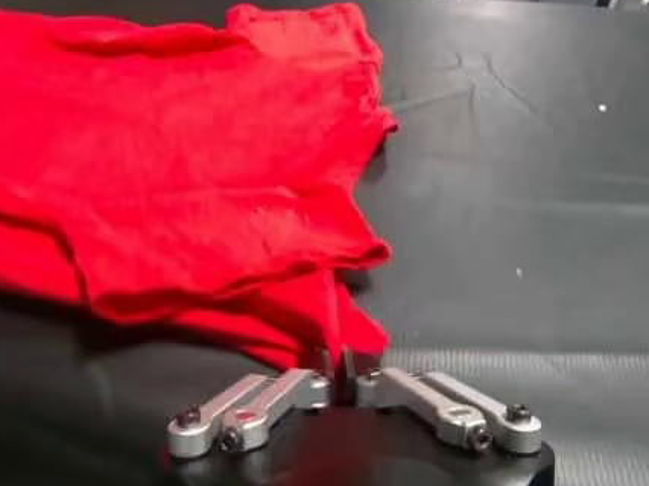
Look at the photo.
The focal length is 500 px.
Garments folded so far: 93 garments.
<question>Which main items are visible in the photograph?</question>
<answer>Red cloth, dark surface, robotic gripper</answer>
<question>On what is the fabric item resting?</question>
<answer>On a dark, smooth surface</answer>
<question>What's the depth to the red cloth at 129,152 in centimeters? No need to be exact. Leave out the unit.</question>
<answer>33</answer>
<question>Which lies at a shorter distance from the camera: point 441,18 or point 67,401?</question>
<answer>point 67,401</answer>
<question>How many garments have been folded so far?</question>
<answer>A total of 93 garments have been folded so far.</answer>
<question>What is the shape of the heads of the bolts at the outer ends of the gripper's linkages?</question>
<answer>Round</answer>
